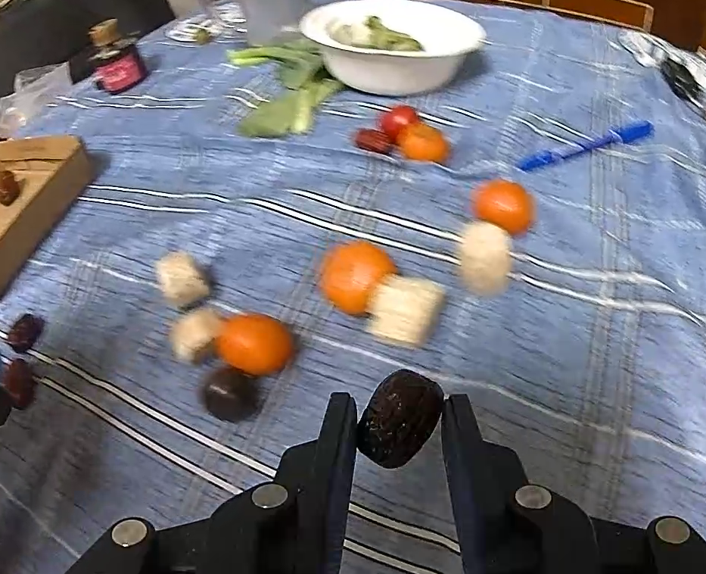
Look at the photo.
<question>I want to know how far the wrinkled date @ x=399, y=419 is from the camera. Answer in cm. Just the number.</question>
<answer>11.2</answer>
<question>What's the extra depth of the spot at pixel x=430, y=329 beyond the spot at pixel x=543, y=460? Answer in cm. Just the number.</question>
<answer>5.1</answer>
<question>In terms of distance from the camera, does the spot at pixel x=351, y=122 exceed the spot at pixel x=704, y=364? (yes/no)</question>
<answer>Yes</answer>
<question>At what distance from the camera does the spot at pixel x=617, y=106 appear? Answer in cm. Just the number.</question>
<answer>32.7</answer>
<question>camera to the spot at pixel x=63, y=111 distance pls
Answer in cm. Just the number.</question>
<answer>46.6</answer>
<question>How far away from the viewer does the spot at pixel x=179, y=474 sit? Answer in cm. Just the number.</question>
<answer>19.1</answer>
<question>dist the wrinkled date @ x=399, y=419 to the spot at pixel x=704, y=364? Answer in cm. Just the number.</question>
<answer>16.7</answer>
